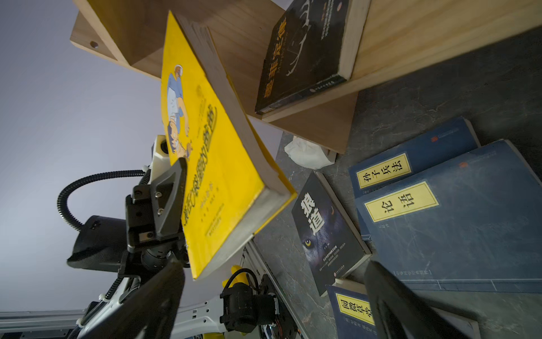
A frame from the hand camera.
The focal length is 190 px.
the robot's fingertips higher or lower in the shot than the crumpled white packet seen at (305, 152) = Lower.
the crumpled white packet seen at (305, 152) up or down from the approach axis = Down.
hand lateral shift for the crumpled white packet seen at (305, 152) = Right by 8.4 cm.
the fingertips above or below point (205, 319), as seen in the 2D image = Above.
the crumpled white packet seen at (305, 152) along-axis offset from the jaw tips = 37.7 cm.
